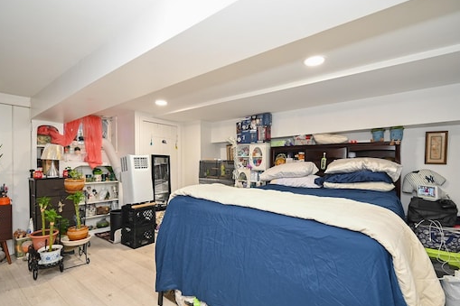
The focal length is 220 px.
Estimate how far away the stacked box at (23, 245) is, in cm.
308.1
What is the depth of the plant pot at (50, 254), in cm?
250.8
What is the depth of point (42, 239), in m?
2.732
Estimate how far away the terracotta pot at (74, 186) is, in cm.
301.6
